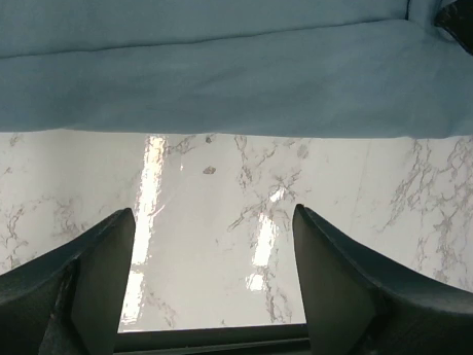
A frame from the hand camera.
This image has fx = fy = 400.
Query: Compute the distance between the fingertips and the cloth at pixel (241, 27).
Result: 21.5 cm.
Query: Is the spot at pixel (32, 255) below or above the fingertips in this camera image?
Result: Below.
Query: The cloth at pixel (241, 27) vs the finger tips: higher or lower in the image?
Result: Higher.
